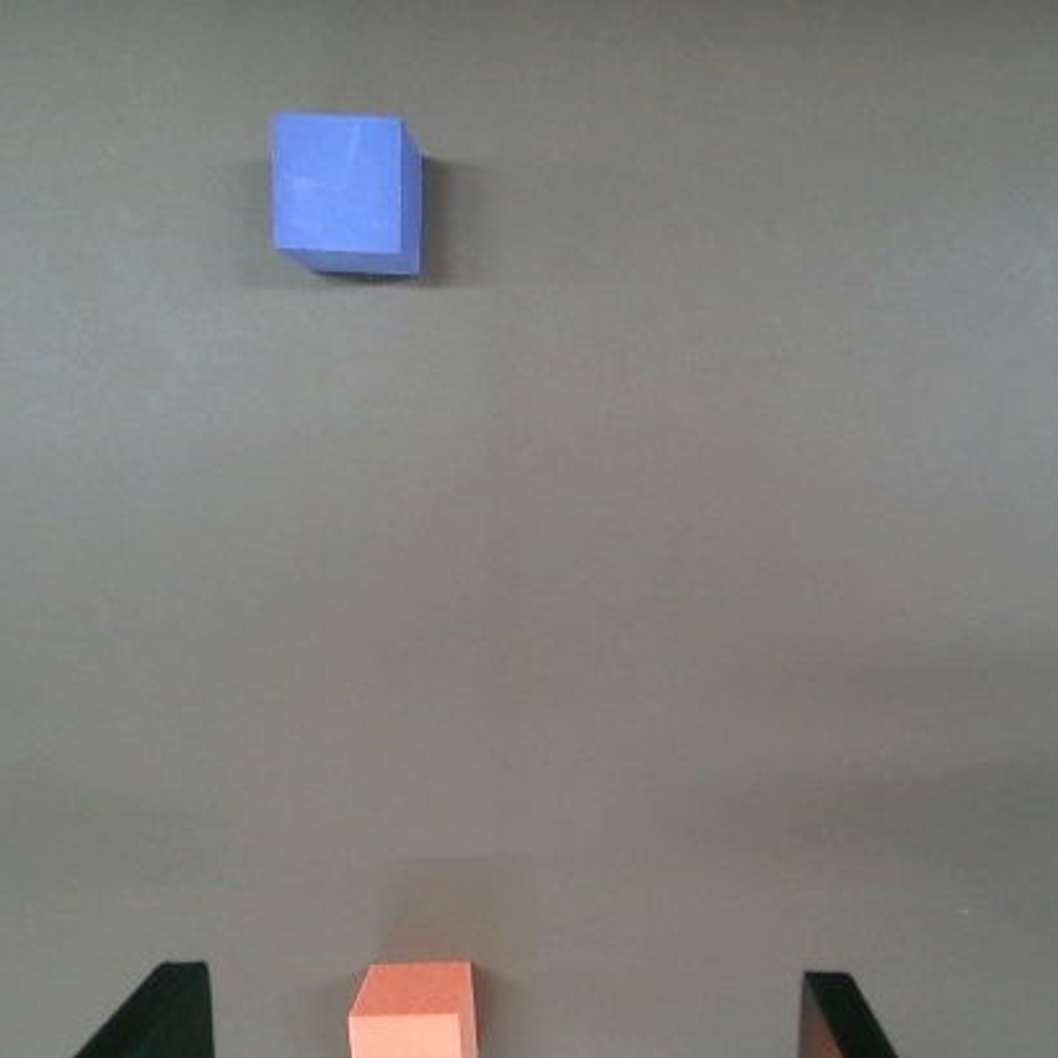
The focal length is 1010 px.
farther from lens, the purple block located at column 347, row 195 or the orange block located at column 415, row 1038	the orange block
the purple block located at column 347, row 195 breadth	7.1 cm
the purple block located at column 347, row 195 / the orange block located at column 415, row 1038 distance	43.0 cm
